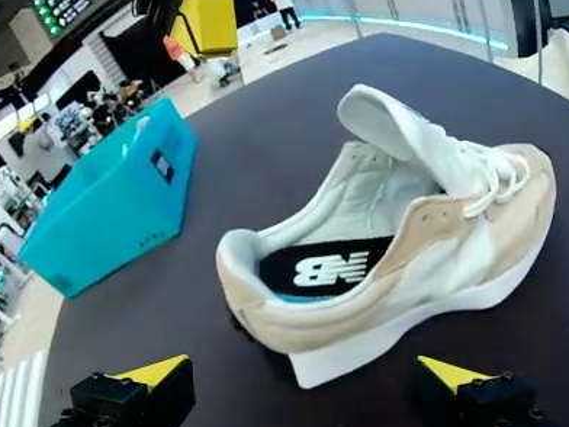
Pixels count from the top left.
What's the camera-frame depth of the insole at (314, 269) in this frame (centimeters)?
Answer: 19.1 cm
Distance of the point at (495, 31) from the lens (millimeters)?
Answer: 2267 mm
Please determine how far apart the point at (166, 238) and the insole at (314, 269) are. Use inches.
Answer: 12.4 in
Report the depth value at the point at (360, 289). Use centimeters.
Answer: 15.0 cm
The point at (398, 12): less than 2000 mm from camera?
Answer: No
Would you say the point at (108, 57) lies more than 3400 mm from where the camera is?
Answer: Yes
